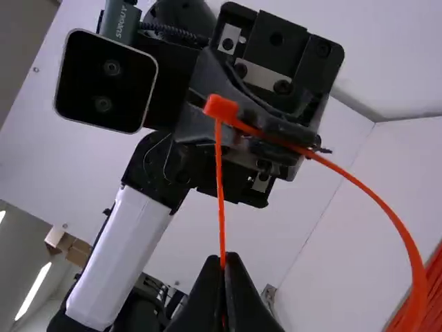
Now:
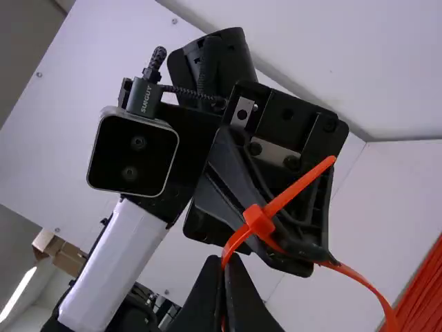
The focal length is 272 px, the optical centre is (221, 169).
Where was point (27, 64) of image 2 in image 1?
[26, 62]
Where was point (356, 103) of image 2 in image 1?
[363, 81]
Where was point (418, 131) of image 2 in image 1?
[430, 108]
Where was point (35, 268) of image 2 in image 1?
[50, 263]
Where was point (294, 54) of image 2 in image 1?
hidden
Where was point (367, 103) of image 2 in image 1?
[375, 81]
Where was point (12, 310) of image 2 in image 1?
[31, 304]
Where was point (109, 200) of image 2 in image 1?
[114, 194]
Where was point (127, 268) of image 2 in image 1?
[129, 264]
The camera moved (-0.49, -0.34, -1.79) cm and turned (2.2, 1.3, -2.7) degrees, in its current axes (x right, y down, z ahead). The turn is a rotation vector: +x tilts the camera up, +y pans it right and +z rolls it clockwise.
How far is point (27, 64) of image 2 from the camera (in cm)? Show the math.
Match in image 1: (26, 62)
Lens distortion: small
With the camera's turn undone = (26, 62) rotated by (-2.2, -1.3, 2.7) degrees = (25, 63)
Parallax in x = 25 - 27 = -2 px, too small to triangulate
Depth by eye: about 188.1 cm
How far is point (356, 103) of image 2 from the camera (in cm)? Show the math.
Match in image 1: (363, 81)
Lens distortion: small
With the camera's turn undone = (363, 81) rotated by (-2.2, -1.3, 2.7) degrees = (357, 100)
Parallax in y = 100 - 103 = -3 px, too small to triangulate
Depth by eye: about 73.9 cm
